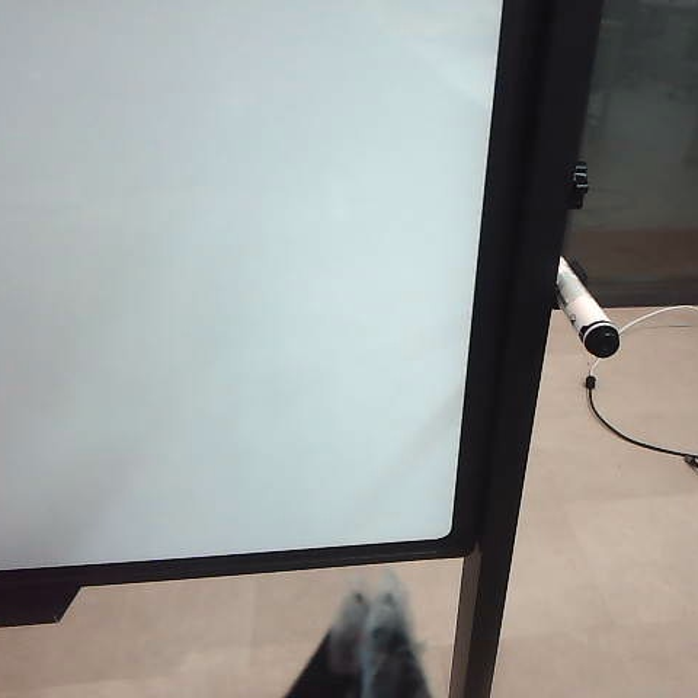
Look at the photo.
### Does the end effector need a leftward or rightward shift to align with the pen?
right

### Still short of the pen after the jaws advance 0.5 metres straight ahead? Reply YES or NO.
NO

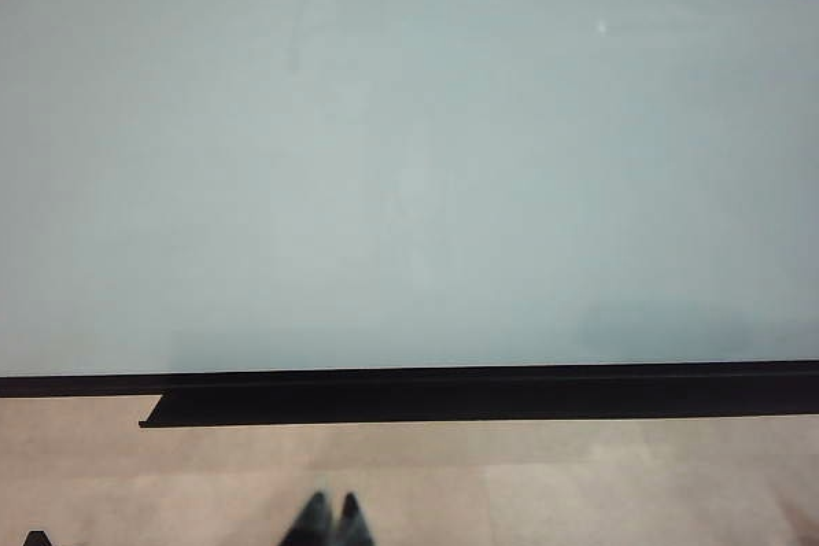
### Does the end effector need a leftward or rightward shift to align with the black tray at (463,397)?
right

### Still short of the black tray at (463,397) after the jaws advance 0.6 metres straight ahead? Reply YES or NO.
NO

